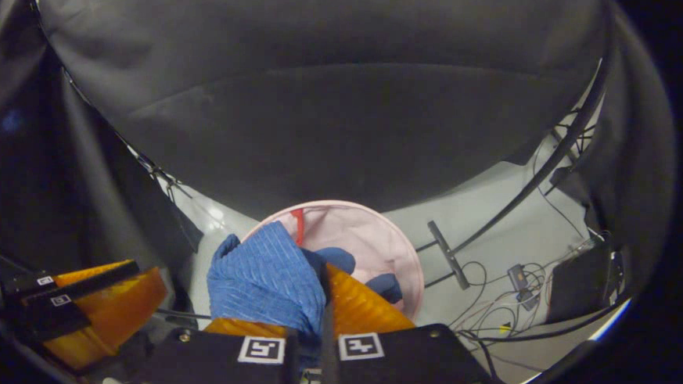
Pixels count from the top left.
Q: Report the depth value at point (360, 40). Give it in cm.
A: around 36.8 centimetres
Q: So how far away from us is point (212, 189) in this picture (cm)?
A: around 75.4 centimetres
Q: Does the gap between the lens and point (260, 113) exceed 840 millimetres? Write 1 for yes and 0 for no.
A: 0
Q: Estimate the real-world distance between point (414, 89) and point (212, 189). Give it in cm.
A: around 68.9 centimetres
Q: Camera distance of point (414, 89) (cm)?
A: around 46.4 centimetres
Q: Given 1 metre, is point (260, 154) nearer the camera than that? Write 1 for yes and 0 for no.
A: 1
